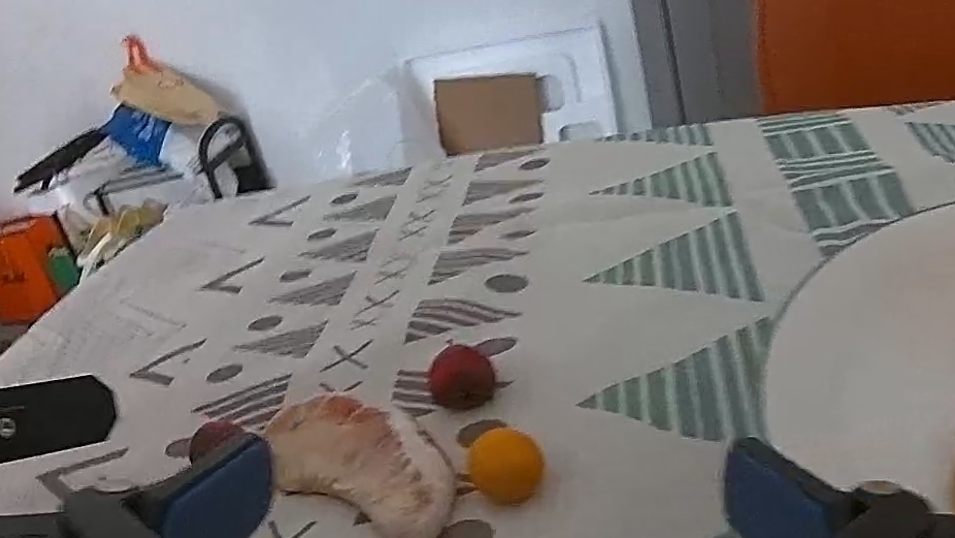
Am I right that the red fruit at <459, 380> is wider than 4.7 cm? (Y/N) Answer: N
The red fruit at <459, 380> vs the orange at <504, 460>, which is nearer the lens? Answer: orange
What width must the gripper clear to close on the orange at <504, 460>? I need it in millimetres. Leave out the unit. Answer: 24
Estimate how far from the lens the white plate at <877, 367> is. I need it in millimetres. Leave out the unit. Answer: 216
